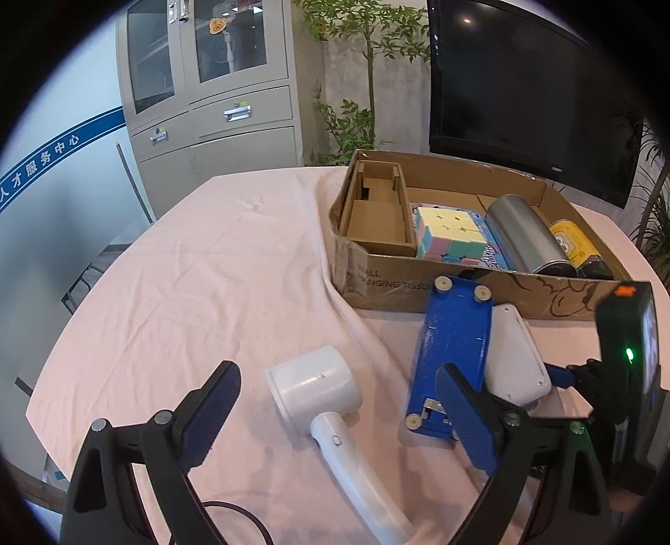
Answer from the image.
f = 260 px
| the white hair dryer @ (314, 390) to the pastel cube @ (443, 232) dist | 6.5 in. |
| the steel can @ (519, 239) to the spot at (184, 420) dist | 13.5 in. |
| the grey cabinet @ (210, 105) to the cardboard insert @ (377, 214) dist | 31.6 in. |
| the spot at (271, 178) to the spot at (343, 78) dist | 28.1 in. |
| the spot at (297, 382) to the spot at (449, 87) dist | 36.6 in. |
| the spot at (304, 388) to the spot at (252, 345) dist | 4.4 in. |
